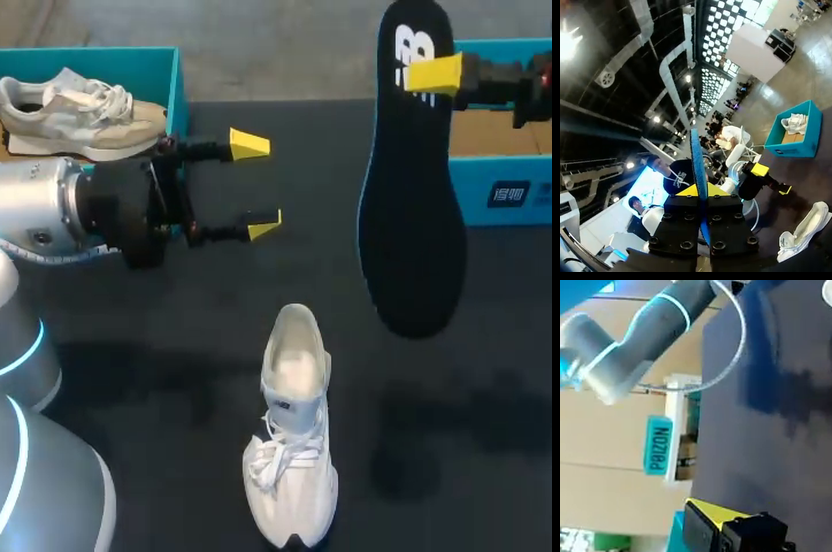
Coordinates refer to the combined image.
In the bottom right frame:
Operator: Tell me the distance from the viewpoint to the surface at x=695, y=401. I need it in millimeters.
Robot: 2020
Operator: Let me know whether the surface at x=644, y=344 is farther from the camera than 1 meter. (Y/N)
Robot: N
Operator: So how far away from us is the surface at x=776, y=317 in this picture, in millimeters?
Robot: 535
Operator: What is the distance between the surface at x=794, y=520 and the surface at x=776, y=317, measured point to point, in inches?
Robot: 16
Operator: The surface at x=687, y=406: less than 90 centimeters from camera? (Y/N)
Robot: N
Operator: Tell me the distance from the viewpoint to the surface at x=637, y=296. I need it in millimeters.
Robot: 1987
